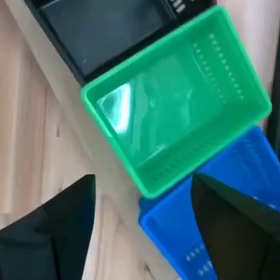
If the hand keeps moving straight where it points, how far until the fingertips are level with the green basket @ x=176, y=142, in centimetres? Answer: 20.6 cm
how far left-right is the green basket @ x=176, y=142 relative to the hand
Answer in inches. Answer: Right 2.4 in
